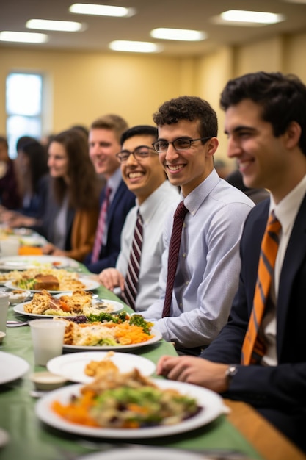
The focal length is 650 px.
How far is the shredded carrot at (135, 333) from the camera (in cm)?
183.9
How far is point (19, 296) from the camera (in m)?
2.480
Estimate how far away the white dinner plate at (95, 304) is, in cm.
234.8
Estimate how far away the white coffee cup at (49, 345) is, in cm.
161.9
